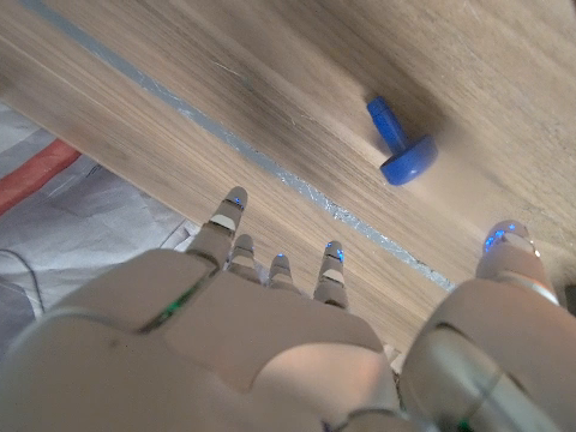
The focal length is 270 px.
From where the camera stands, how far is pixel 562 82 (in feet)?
0.37

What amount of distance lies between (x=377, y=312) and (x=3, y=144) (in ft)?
1.93

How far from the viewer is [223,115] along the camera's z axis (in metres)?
0.24

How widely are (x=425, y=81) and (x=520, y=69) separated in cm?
4.1

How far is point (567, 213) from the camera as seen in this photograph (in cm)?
15.0

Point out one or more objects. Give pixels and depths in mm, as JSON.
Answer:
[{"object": "blue peg toy", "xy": [399, 143], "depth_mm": 156}]

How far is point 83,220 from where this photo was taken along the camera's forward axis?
430mm

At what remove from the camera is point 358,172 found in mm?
209

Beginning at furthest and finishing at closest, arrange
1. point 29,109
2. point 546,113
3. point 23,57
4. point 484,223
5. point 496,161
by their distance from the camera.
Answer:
point 29,109 > point 23,57 > point 484,223 > point 496,161 > point 546,113

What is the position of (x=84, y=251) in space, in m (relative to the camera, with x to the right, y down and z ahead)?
(-0.287, 0.048, 0.415)

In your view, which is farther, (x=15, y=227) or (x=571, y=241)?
(x=15, y=227)

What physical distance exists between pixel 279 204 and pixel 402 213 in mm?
134

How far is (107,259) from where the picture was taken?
1.373 feet

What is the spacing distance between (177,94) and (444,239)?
257 mm

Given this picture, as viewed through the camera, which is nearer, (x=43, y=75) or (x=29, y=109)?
(x=43, y=75)

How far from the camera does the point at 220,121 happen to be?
24.4cm

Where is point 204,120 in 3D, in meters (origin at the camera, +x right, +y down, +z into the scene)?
(-0.073, -0.079, 0.253)

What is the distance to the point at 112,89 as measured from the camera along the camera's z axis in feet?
0.93
